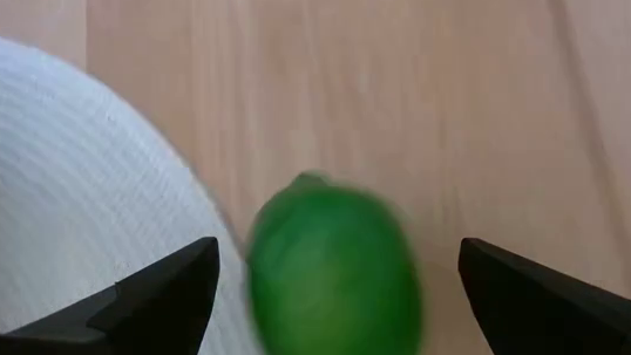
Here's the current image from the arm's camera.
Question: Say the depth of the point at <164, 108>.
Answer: Approximately 15.4 centimetres.

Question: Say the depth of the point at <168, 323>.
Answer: Approximately 7.4 centimetres.

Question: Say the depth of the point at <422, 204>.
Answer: Approximately 13.5 centimetres.

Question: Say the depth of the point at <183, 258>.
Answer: Approximately 9.1 centimetres.

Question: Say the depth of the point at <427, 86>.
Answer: Approximately 14.6 centimetres.

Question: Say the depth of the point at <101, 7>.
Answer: Approximately 16.9 centimetres.

